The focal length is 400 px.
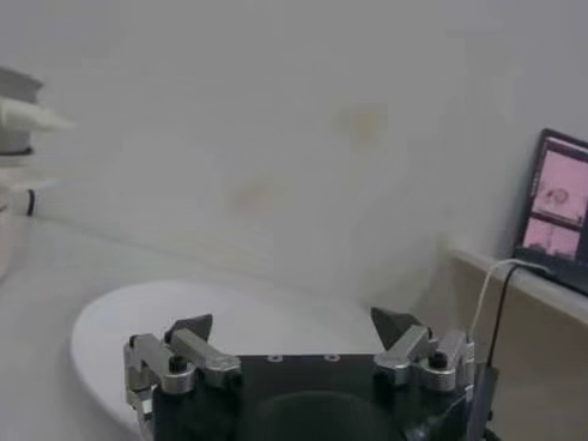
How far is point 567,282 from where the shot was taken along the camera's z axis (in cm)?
61.7

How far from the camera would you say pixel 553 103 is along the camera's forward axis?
766 millimetres

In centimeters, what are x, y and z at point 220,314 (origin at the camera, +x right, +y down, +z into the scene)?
(-9.2, 11.8, 49.0)

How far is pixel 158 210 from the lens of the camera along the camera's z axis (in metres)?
0.69

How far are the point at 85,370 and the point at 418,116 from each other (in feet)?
2.16

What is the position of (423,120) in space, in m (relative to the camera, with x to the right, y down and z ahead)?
(0.235, -0.182, 0.732)

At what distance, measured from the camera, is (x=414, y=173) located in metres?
0.74

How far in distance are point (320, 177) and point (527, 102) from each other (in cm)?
41.8

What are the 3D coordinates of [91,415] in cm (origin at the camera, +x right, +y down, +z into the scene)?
(-15.0, 14.4, 28.1)

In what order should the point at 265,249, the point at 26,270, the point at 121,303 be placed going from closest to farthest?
the point at 121,303 < the point at 26,270 < the point at 265,249

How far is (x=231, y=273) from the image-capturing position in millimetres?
697

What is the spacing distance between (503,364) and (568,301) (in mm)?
392

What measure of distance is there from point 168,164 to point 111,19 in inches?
10.27

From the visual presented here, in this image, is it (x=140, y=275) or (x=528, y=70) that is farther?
(x=528, y=70)

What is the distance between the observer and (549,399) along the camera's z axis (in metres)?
0.84

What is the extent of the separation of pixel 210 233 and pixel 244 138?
178 millimetres

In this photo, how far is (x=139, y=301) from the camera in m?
0.44

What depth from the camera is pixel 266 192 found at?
708mm

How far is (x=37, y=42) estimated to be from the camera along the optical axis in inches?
25.37

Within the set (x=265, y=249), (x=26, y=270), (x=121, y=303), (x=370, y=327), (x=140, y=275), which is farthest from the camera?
(x=265, y=249)

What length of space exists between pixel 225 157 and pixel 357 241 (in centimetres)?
28.6

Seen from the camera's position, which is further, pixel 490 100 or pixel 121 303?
pixel 490 100

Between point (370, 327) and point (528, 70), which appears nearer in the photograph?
point (370, 327)
